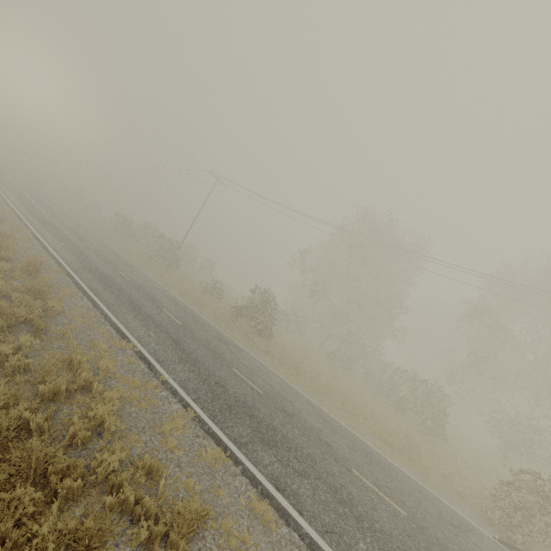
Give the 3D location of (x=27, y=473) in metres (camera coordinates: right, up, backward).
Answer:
(-4.00, -3.19, -4.44)

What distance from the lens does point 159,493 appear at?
199 inches

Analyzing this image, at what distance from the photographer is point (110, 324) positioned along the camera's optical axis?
35.6 ft

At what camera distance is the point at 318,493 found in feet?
23.4

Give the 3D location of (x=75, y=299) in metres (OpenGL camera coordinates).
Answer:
(-8.38, -0.99, -11.53)

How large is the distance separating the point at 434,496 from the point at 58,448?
40.8ft

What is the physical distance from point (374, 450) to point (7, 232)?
2021cm

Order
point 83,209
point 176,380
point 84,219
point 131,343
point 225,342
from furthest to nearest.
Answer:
1. point 83,209
2. point 84,219
3. point 225,342
4. point 131,343
5. point 176,380

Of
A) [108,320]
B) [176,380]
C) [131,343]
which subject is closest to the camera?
[176,380]

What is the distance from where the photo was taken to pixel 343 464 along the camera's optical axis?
9.06 metres

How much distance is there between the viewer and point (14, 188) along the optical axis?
98.5ft

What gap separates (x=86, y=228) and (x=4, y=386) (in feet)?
93.2

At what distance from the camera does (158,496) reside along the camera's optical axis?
199 inches

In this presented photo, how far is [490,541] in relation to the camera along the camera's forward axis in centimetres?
923

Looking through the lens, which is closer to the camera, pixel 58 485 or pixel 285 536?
pixel 58 485

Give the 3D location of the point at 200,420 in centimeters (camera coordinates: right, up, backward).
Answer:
(-213, -410, -779)

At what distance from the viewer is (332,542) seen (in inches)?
233

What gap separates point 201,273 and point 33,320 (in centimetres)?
3421

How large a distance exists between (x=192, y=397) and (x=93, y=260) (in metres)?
13.8

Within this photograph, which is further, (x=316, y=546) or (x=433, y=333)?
(x=433, y=333)

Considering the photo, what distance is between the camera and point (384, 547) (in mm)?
6449

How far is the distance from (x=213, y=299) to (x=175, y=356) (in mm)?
15384

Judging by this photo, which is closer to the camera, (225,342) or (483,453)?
(225,342)
